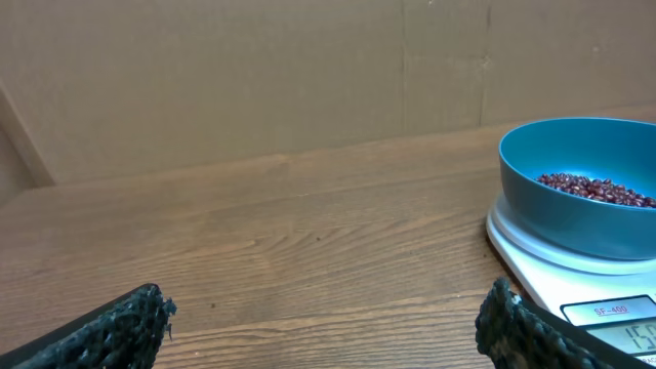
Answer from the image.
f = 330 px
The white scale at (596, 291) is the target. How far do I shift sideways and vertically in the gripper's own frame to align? Right: 20.8 centimetres; down: 11.5 centimetres.
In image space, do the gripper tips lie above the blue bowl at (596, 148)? Nope.
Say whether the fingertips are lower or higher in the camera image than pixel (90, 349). Higher.
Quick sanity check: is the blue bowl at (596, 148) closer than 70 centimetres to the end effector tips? Yep.
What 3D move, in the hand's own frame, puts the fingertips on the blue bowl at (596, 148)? Right: 27.7 centimetres; down: 4.3 centimetres; forward: 25.5 centimetres.
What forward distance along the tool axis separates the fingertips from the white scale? 12.4 centimetres.
